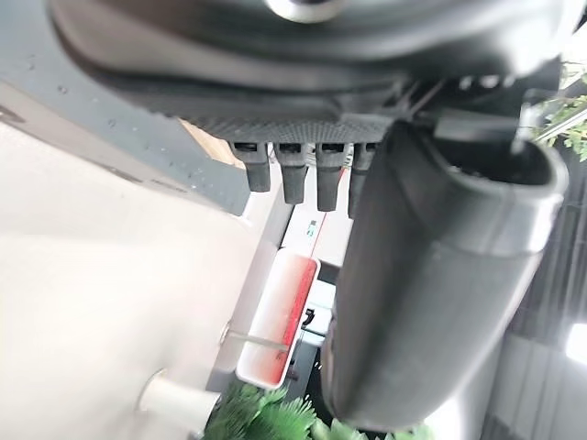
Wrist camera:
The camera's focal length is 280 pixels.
Q: Please verify whether the lens is less than 100 mm from the spot at pixel <408, 386>. Yes or no?
A: yes
Q: What depth does the camera see the spot at pixel <16, 165> at, in mm?
A: 685
Q: What's the length of the vector from the spot at pixel <451, 396> to the spot at pixel <408, 386>, in mm?
A: 16
Q: What is the depth value of the spot at pixel <152, 149>, in mm?
A: 564
Q: Checking: how far is the spot at pixel <465, 315> from my camera right now, in mm?
A: 57
